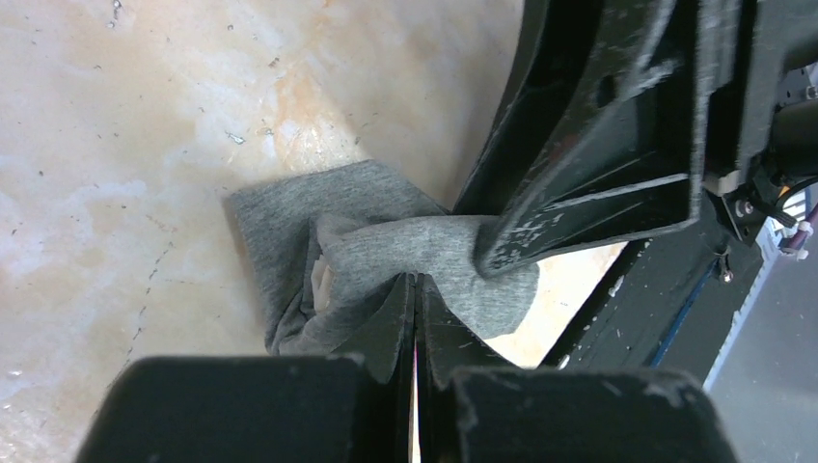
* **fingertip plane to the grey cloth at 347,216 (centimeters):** 3
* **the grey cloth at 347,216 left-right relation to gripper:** left
